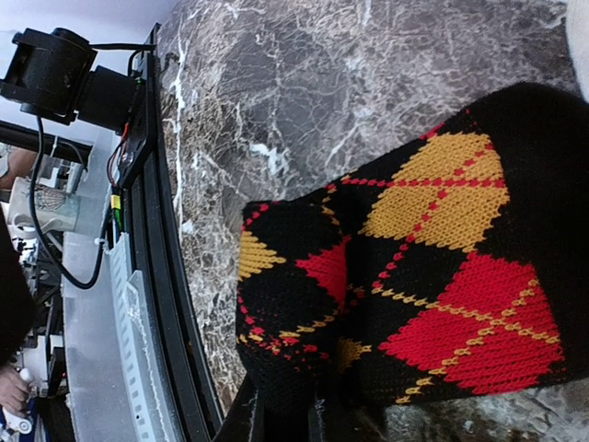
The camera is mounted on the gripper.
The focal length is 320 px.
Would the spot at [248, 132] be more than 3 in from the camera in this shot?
Yep.
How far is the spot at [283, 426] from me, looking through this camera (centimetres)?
Approximately 6.1 cm.
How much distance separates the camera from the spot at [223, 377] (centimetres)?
13.1 cm.
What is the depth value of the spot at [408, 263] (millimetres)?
76 mm or so.
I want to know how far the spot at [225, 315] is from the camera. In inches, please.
Estimated at 5.4 in.
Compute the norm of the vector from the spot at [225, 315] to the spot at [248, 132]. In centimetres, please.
Just about 8.8 cm.
